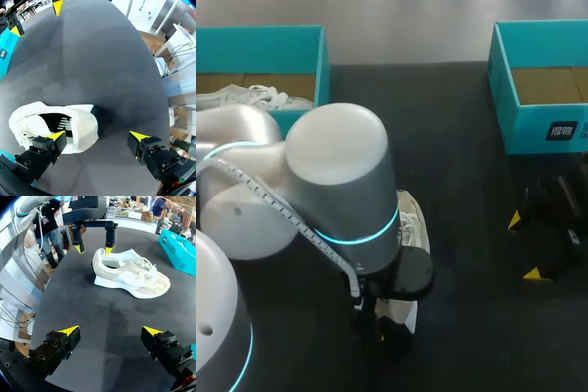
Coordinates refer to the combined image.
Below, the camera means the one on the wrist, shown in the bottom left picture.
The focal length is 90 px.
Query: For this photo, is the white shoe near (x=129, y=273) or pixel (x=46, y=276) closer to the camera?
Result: The white shoe near (x=129, y=273).
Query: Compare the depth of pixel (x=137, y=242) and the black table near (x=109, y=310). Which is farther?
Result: Pixel (x=137, y=242).
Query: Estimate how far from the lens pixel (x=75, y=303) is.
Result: 29.0 centimetres.
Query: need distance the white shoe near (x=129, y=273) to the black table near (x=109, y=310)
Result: 12.9 centimetres.
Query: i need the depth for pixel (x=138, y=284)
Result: 23.3 centimetres.
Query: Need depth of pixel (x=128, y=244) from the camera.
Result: 45.1 centimetres.
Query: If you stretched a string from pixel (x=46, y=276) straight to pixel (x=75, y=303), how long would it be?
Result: 121.6 centimetres.
